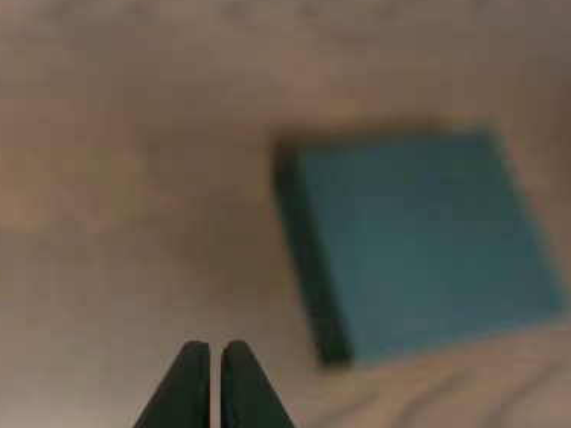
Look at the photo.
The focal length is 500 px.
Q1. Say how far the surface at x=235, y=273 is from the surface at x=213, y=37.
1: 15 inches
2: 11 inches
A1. 2

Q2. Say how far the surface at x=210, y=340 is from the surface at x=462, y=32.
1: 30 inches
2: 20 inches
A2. 2

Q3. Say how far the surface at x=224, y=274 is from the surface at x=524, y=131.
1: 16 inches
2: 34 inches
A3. 1

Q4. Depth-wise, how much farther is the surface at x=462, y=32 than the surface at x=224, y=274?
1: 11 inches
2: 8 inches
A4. 2

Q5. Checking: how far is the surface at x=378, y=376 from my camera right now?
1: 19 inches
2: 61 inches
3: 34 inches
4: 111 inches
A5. 1

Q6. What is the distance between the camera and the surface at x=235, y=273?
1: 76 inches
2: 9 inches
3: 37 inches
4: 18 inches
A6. 4

